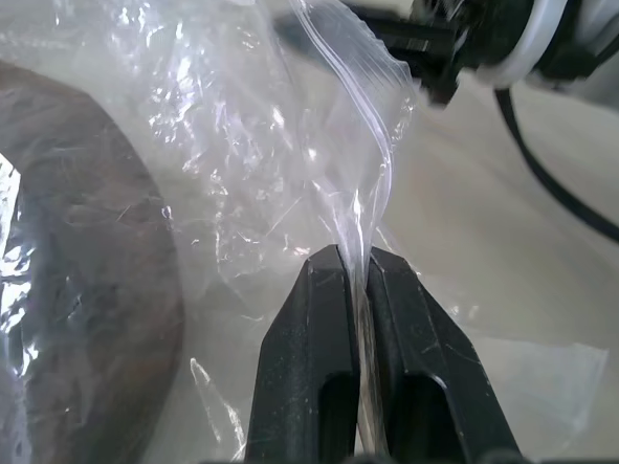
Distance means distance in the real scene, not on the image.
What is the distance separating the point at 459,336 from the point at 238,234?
0.211 feet

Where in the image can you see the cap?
(96,291)

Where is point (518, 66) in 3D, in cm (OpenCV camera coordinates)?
(8.5, -6.7, 16.5)

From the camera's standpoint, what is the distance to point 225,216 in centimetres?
11.3

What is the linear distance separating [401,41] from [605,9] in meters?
0.074

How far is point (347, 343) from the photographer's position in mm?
63

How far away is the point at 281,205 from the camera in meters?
0.114

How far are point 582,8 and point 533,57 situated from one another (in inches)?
0.84

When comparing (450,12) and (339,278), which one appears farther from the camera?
(450,12)

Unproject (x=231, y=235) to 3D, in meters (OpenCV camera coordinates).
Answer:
(-0.021, 0.001, 0.110)

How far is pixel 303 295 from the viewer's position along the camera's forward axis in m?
0.073

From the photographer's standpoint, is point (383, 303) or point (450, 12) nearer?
point (383, 303)

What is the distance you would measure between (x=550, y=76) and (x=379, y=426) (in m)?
0.168

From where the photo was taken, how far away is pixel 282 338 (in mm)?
66

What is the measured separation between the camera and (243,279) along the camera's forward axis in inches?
4.11

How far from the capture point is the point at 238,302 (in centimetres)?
10.1

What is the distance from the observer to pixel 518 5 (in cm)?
15.2
